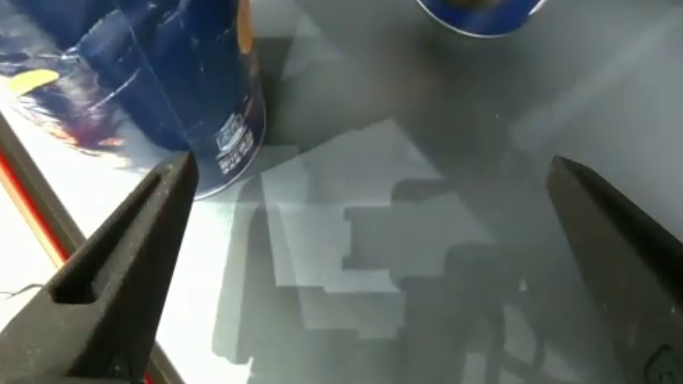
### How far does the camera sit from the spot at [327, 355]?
It's roughly 6.6 in from the lens.

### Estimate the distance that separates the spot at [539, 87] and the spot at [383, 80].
About 2.9 in apart.

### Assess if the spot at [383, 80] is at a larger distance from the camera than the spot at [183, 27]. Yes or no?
Yes

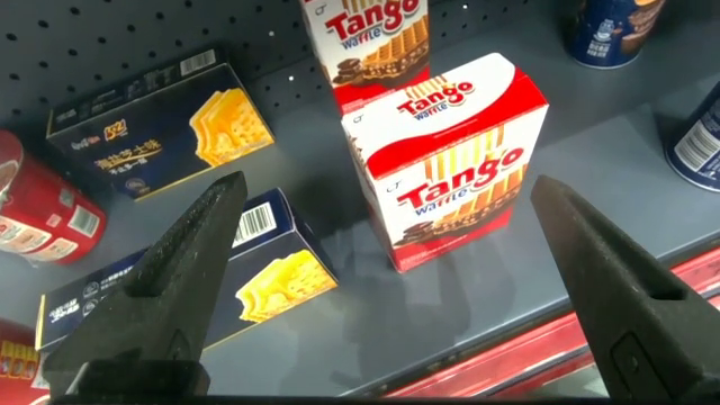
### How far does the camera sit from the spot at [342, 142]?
It's roughly 14.8 in from the lens.

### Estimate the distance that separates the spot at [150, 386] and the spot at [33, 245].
About 14.3 in apart.

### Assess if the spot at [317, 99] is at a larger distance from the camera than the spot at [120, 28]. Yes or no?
Yes

